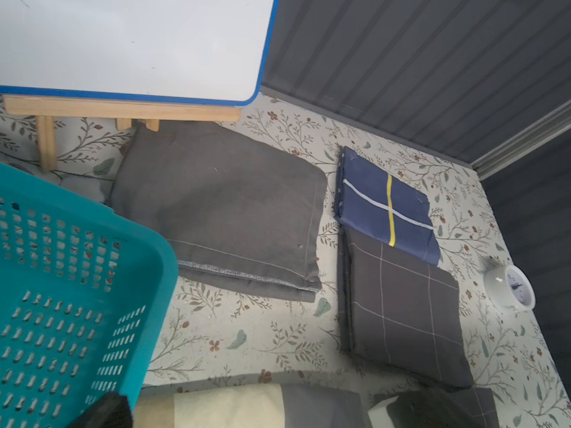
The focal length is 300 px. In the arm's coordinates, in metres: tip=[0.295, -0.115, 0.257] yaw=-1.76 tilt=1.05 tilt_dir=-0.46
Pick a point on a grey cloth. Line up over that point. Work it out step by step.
Grey cloth: pixel (229, 196)
Spot straight below the gripper: (165, 414)
Gap right in the image: about 0.035 m
Gap up in the image: about 0.214 m
Image right, in the arm's axes = (cos(yaw), sin(yaw)) = (cos(-1.76), sin(-1.76)) = (-0.188, -0.982)
Image up, in the arm's axes = (-sin(yaw), cos(yaw)) = (0.982, -0.188)
Move = gap right * image right + gap up * image up = 0.035 * (-0.188, -0.982) + 0.214 * (0.982, -0.188) = (0.204, -0.075) m
Target = tip + move = (0.295, -0.115) + (0.204, -0.075) = (0.499, -0.190) m
Length of the move = sqrt(0.204^2 + (-0.075)^2) = 0.217 m
Already lined up (within 0.02 m)? 0.217 >= 0.02, so no
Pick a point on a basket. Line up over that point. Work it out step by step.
Basket: pixel (4, 292)
Spot straight below the gripper: (165, 414)
Gap right in the image: about -0.151 m
Gap up in the image: about 0.089 m
Image right, in the arm's axes = (cos(yaw), sin(yaw)) = (cos(-1.76), sin(-1.76)) = (-0.188, -0.982)
Image up, in the arm's axes = (-sin(yaw), cos(yaw)) = (0.982, -0.188)
Move = gap right * image right + gap up * image up = -0.151 * (-0.188, -0.982) + 0.089 * (0.982, -0.188) = (0.116, 0.132) m
Target = tip + move = (0.295, -0.115) + (0.116, 0.132) = (0.411, 0.017) m
Length of the move = sqrt(0.116^2 + 0.132^2) = 0.176 m
Already lined up (within 0.02 m)? 0.176 >= 0.02, so no
